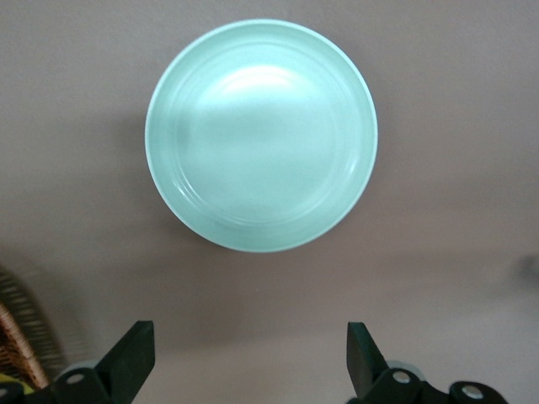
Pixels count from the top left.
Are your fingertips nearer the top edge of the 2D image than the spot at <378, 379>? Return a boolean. True
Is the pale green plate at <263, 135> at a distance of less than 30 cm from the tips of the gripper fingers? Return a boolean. True
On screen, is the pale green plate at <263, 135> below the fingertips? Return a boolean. False
